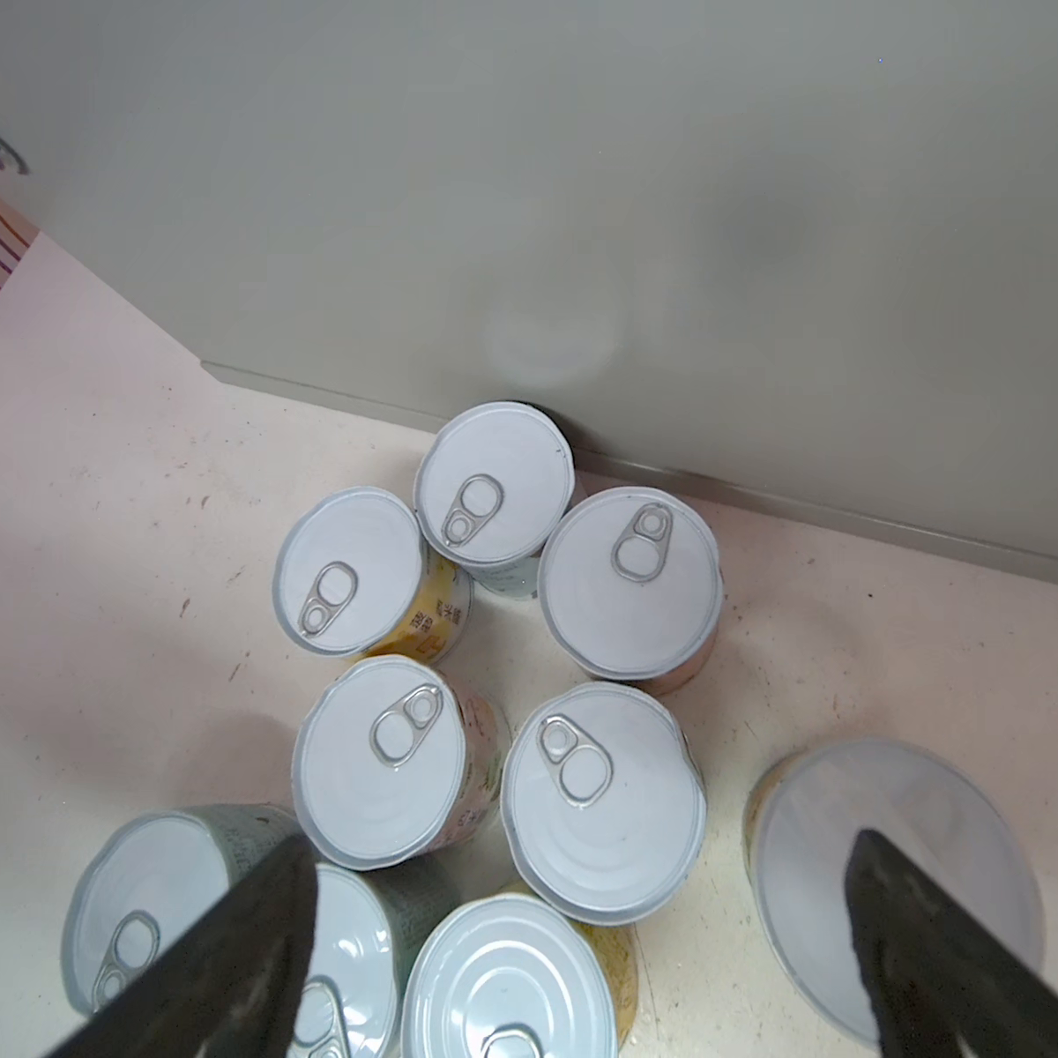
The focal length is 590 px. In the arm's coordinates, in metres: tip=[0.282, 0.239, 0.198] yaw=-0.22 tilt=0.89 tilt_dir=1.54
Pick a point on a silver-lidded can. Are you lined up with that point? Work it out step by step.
Silver-lidded can: pixel (602, 799)
Where the gripper would land if lowered vertically: (644, 825)
Offset right in the picture: about -0.015 m
Offset up in the picture: about 0.008 m
Picture right, in the arm's axes = (cos(yaw), sin(yaw)) = (cos(-0.22), sin(-0.22)) = (0.976, -0.218)
Picture up, in the arm's axes = (-sin(yaw), cos(yaw)) = (0.218, 0.976)
Move = offset right * picture right + offset up * picture up = -0.015 * (0.976, -0.218) + 0.008 * (0.218, 0.976) = (-0.013, 0.011) m
Target = tip + move = (0.282, 0.239) + (-0.013, 0.011) = (0.269, 0.250) m
Length of the move = sqrt((-0.013)^2 + 0.011^2) = 0.017 m
Lined up (within 0.02 m)? 0.017 < 0.02, so yes
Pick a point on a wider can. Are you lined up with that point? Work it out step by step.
Wider can: pixel (403, 740)
Where the gripper would land if lowered vertically: (644, 825)
Offset right in the picture: about -0.096 m
Offset up in the picture: about 0.029 m
Picture right, in the arm's axes = (cos(yaw), sin(yaw)) = (cos(-0.22), sin(-0.22)) = (0.976, -0.218)
Picture up, in the arm's axes = (-sin(yaw), cos(yaw)) = (0.218, 0.976)
Move = offset right * picture right + offset up * picture up = -0.096 * (0.976, -0.218) + 0.029 * (0.218, 0.976) = (-0.087, 0.049) m
Target = tip + move = (0.282, 0.239) + (-0.087, 0.049) = (0.195, 0.288) m
Length of the move = sqrt((-0.087)^2 + 0.049^2) = 0.100 m
Lined up (within 0.02 m)? 0.100 >= 0.02, so no
